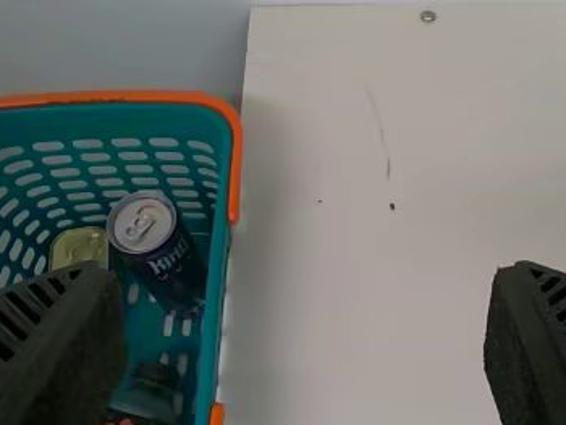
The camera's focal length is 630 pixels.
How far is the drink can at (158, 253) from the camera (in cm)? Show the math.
True size ≈ 5.1 cm
Opposite edges: (133, 269), (190, 235)
Size in pixels = √((190 − 133)² + (269 − 235)²) = 66 px
Depth = focal length × true size ÷ size in pixels = 630 × 5.1 ÷ 66 = 48.7 cm
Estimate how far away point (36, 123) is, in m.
0.521
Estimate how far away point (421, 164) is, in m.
0.522
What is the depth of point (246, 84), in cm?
56.5
